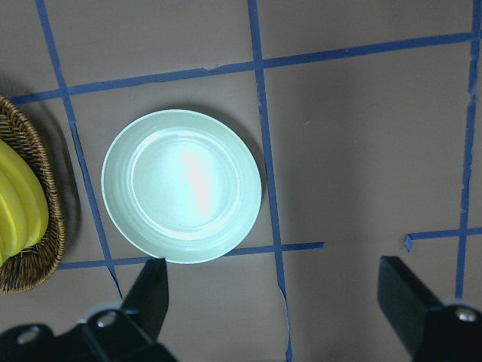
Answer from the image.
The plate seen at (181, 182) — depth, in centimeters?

Around 44.5 cm.

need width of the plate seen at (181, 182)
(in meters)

roughly 0.196 m

